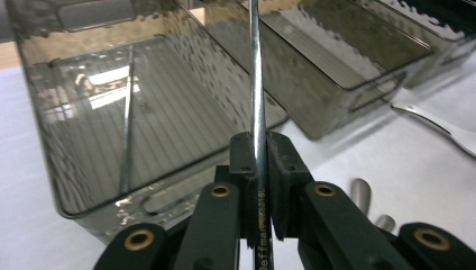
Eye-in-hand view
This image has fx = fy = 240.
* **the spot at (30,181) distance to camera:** 20.5 centimeters
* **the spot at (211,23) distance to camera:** 35.4 centimeters
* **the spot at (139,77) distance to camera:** 29.4 centimeters
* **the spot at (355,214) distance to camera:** 6.0 centimeters
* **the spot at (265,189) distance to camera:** 9.2 centimeters
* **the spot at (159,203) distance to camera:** 15.8 centimeters
